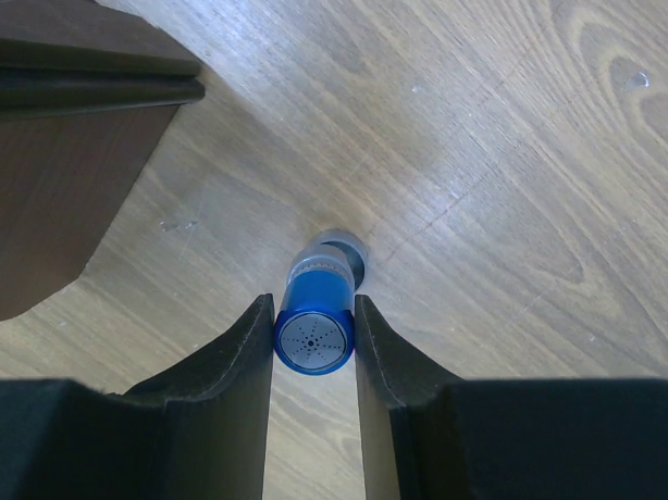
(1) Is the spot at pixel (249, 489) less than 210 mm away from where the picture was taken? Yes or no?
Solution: yes
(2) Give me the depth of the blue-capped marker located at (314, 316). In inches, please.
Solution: about 5.2 in
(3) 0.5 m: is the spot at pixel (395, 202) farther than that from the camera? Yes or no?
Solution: no
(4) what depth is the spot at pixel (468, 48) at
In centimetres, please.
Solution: about 18.9 cm
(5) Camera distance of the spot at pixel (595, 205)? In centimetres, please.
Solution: about 20.8 cm
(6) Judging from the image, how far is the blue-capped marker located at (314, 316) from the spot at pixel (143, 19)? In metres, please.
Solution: about 0.157 m
